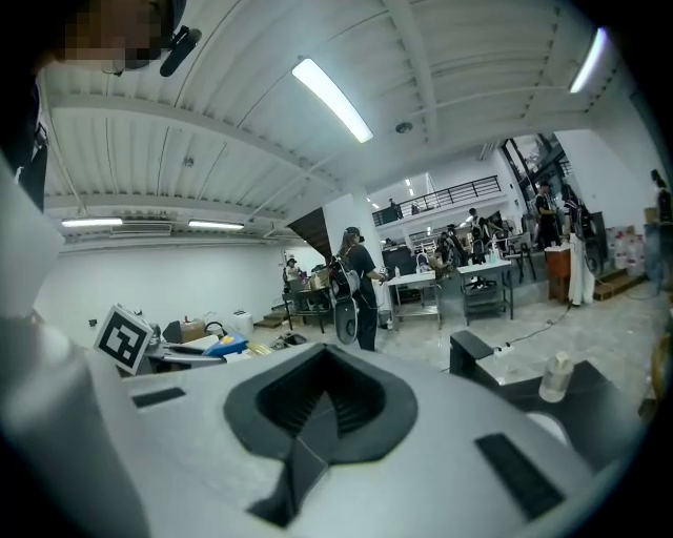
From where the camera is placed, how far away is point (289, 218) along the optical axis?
3.742 meters

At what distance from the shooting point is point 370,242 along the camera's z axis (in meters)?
2.727

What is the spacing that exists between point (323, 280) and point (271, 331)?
1.807 metres

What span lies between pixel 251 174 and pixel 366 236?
7.181 feet

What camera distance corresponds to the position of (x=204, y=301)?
3446 millimetres

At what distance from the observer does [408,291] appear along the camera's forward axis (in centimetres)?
269.7

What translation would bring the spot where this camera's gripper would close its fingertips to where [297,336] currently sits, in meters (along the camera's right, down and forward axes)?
(-0.524, 1.132, 2.487)

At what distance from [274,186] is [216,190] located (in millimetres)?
1050

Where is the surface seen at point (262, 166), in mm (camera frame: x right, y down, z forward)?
(-980, -1531, 2044)

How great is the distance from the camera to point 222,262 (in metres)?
3.968

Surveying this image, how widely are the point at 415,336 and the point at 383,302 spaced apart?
0.868 meters

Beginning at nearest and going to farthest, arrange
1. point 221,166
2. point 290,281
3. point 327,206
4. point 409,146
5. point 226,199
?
point 221,166
point 409,146
point 226,199
point 327,206
point 290,281

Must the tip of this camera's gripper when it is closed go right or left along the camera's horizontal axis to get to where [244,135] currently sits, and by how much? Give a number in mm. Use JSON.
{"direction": "left", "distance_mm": 930}

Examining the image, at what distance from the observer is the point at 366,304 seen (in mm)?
1521

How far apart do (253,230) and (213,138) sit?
3421mm

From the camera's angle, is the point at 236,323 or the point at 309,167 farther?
the point at 236,323

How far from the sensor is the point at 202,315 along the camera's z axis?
131.09 inches

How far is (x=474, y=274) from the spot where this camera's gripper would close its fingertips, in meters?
2.486

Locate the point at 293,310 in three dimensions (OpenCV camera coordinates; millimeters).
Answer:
(-877, 1092, 3983)

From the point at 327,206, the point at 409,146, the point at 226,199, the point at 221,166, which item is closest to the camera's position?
the point at 221,166

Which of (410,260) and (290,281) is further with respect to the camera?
(290,281)

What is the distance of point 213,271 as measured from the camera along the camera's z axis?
3.756 metres

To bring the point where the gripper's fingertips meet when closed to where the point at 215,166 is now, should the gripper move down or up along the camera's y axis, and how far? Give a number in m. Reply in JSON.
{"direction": "up", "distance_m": 1.483}

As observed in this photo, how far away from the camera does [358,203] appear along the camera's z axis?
109.61 inches

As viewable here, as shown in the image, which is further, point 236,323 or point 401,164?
point 236,323

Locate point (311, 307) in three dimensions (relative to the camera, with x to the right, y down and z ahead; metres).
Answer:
(-0.362, 0.881, 3.508)

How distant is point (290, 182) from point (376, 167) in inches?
60.49
